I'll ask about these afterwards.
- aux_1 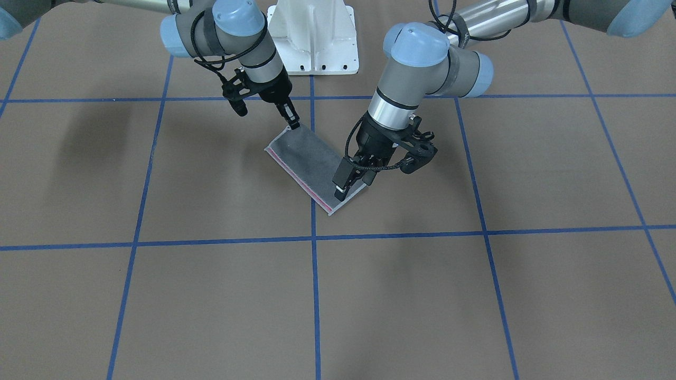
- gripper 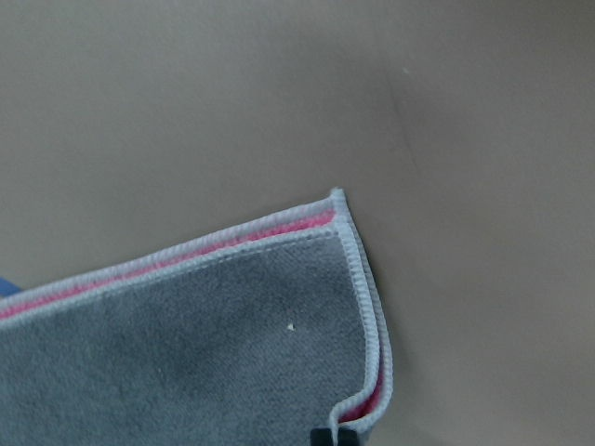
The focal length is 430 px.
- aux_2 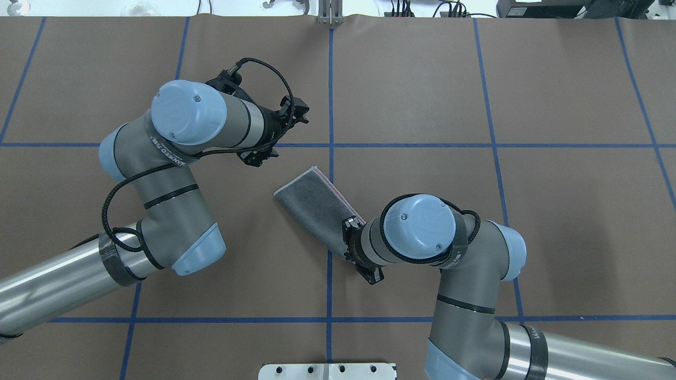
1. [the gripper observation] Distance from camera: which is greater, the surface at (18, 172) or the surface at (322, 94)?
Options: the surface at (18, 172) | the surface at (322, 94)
the surface at (18, 172)
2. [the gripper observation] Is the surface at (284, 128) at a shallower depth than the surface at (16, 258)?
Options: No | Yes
Yes
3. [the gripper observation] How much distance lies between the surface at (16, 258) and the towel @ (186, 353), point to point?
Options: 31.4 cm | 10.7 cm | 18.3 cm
10.7 cm
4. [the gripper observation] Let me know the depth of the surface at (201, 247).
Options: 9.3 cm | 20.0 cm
20.0 cm
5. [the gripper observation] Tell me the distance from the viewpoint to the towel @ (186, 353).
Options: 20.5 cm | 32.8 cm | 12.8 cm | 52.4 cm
20.5 cm
